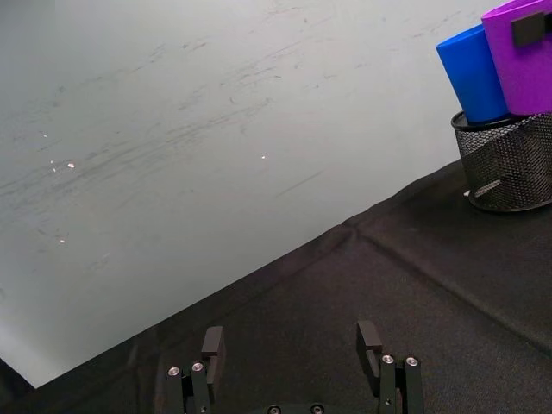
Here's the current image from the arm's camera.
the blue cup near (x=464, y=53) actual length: 8.4 cm
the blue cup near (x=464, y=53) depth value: 29.8 cm
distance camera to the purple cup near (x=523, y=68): 28.1 cm
